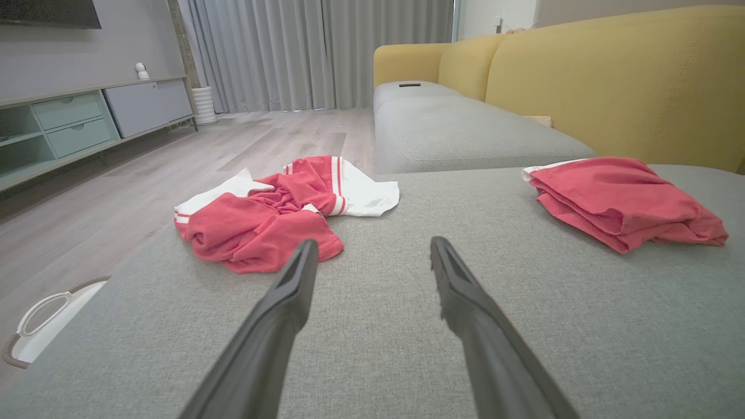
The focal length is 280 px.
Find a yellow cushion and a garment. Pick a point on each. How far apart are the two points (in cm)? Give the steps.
Yellow cushion: at (469, 54), depth: about 185.5 cm
Garment: at (244, 223), depth: about 28.5 cm
Difference across the image: about 135.4 cm
Depth difference = 185.5 - 28.5 = 157.0 cm
Distance = sqrt(difference across the image^2 + depth difference^2) = sqrt(135.4^2 + 157.0^2) = 207.3 cm
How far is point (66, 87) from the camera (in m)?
1.844
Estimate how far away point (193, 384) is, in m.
0.200
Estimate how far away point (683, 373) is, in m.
0.190
